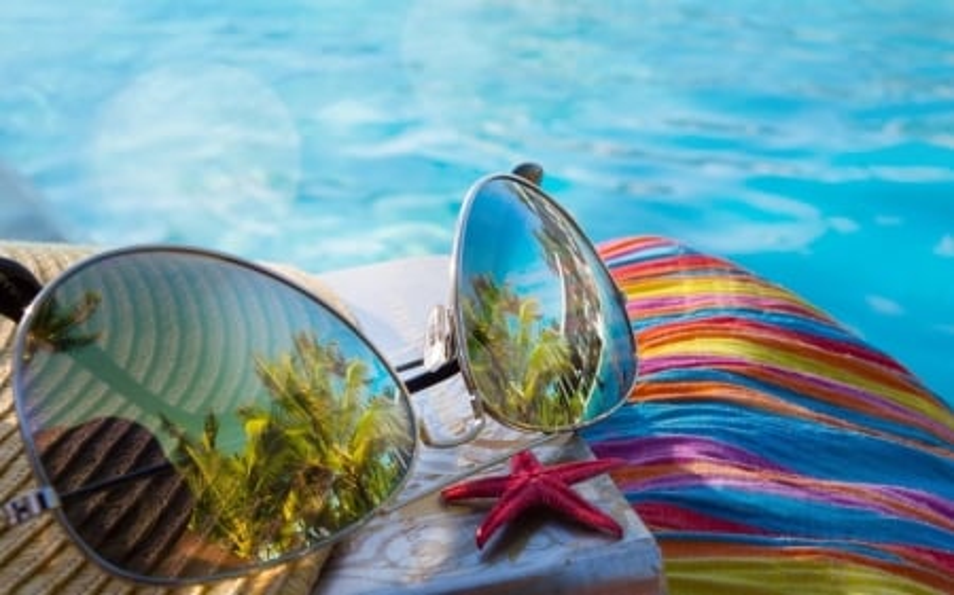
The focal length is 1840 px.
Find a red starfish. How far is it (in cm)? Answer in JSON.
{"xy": [537, 494], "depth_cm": 29.2}
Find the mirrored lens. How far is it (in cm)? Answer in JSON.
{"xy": [206, 416], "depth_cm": 28.1}
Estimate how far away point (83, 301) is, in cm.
27.2
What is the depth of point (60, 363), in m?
0.270
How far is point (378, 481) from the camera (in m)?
0.298
